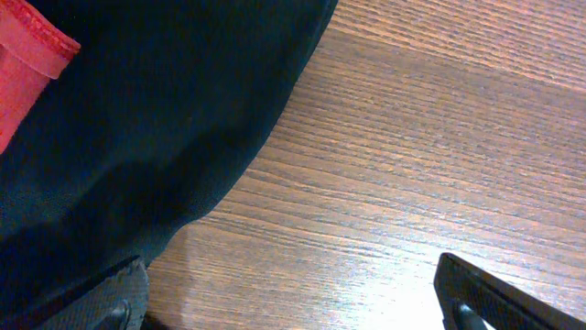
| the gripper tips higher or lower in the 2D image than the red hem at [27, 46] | Lower |
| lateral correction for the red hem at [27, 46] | Left |
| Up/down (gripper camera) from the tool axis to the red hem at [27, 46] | Up |
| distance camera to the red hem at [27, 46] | 100 millimetres |
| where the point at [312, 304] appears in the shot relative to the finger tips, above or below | Below |
